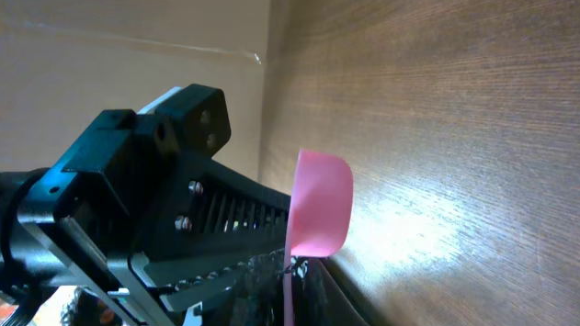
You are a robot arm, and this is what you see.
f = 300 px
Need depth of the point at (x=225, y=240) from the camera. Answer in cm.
Roughly 12.2 cm from the viewpoint.

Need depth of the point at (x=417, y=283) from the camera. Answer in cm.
Roughly 26.0 cm from the viewpoint.

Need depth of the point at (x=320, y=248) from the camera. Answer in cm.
Roughly 10.7 cm from the viewpoint.

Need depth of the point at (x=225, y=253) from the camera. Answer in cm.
Roughly 11.9 cm from the viewpoint.

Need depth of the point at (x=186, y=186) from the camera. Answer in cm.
Roughly 13.5 cm from the viewpoint.

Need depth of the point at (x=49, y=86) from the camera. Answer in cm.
Roughly 67.1 cm from the viewpoint.

